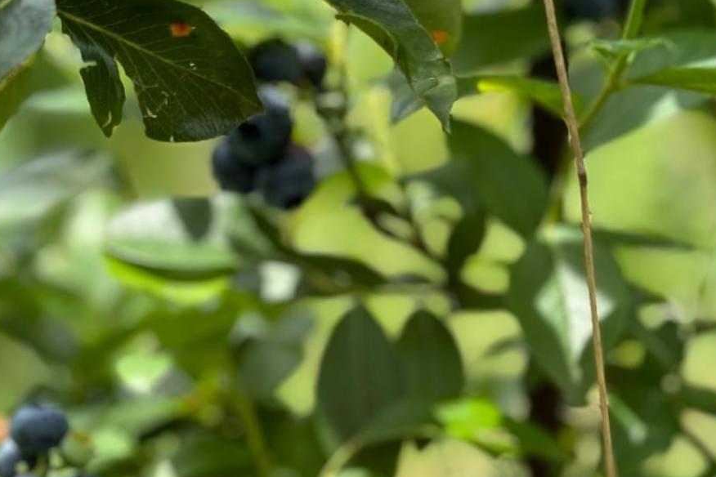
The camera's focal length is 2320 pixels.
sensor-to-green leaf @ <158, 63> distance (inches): 21.2
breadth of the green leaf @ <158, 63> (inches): 1.3
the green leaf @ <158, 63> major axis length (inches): 2.0
